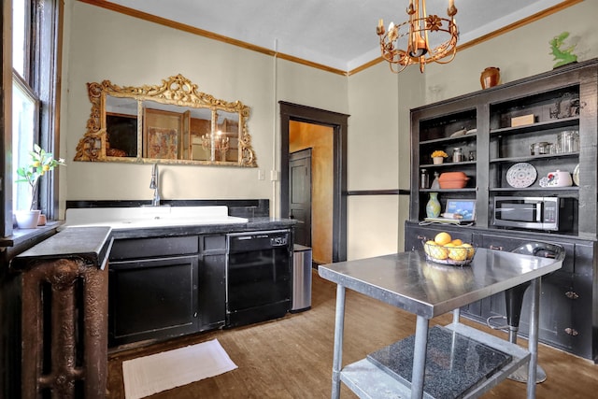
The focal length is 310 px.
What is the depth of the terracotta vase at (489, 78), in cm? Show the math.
Opposite edges: (489, 66), (489, 88)
Physical span ~ 20.6 cm
Span in the image = 88 - 66 = 22 px
Depth = focal length * physical span / span in the image = 310 * 20.6 / 22 = 290.3 cm
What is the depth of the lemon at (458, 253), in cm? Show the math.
Opposite edges: (448, 253), (467, 253)
Physical span ~ 9.6 cm
Span in the image = 467 - 448 = 19 px
Depth = focal length * physical span / span in the image = 310 * 9.6 / 19 = 156.6 cm
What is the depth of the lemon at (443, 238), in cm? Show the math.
Opposite edges: (434, 239), (451, 239)
Physical span ~ 9.4 cm
Span in the image = 451 - 434 = 17 px
Depth = focal length * physical span / span in the image = 310 * 9.4 / 17 = 171.4 cm
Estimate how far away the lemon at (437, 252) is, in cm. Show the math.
Opposite edges: (427, 251), (447, 253)
Physical span ~ 10.5 cm
Span in the image = sqrt((447 - 427)**2 + (253 - 251)**2) = 20 px
Depth = focal length * physical span / span in the image = 310 * 10.5 / 20 = 162.8 cm
